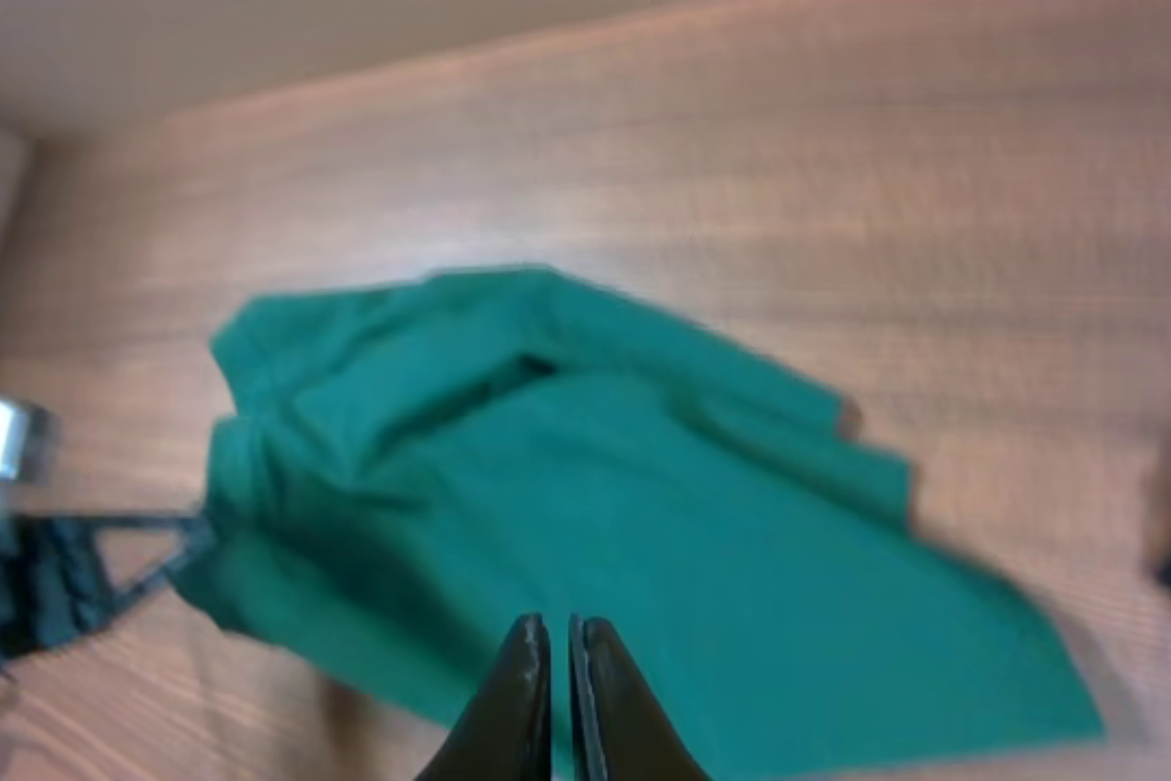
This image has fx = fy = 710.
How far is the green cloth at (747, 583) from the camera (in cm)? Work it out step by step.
Physical span ≈ 54.8 cm
Edges: (237, 408), (1092, 702)
Apparent span = √((1092 − 237)² + (702 − 408)²) = 904 px
Distance from the camera = focal length × physical span / apparent span = 710 × 54.8 / 904 = 43.0 cm
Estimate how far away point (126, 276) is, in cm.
69.5
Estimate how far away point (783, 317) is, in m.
0.39
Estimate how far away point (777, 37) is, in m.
0.44
